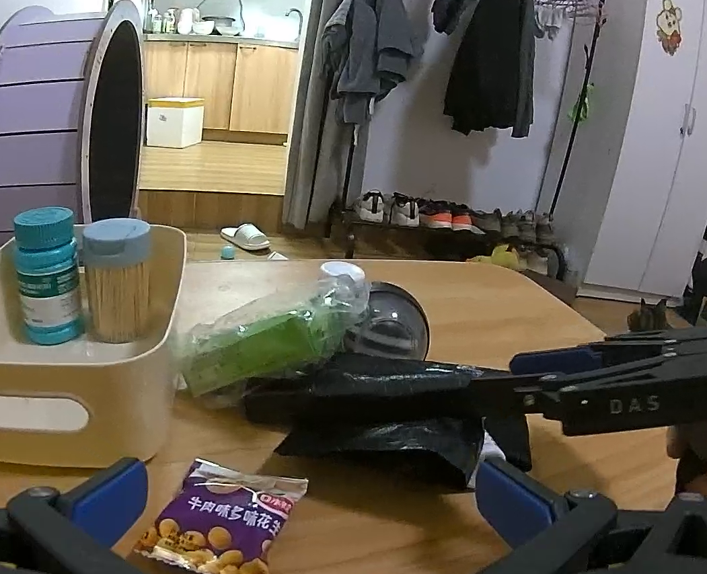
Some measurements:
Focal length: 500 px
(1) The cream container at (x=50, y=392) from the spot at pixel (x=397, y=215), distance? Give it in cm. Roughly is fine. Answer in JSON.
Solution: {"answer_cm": 186}
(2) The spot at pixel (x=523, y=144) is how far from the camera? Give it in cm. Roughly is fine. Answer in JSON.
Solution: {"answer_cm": 221}
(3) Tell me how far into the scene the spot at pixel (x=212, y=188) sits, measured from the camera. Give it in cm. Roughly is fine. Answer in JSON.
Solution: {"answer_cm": 213}
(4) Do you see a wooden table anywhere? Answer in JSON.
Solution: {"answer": true}
